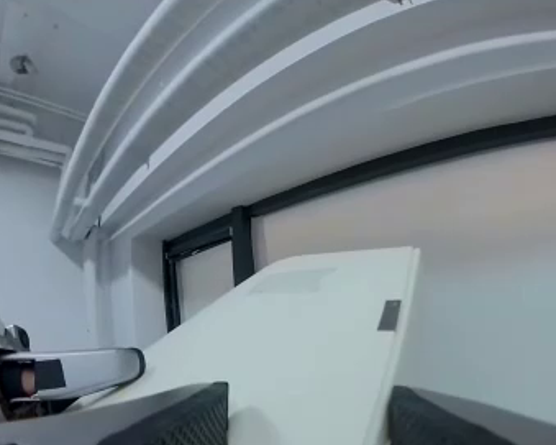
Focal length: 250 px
> Tell me if the spot at x=113, y=380 is nearer to the camera than 0.1 metres. (yes/no)
No.
> Under 2 metres from the camera, the spot at x=333, y=201? (yes/no)
Yes.
> Give me the direct distance from the spot at x=333, y=201 to the spot at x=113, y=380. In m, please. Roughly is fine.
1.06 metres.
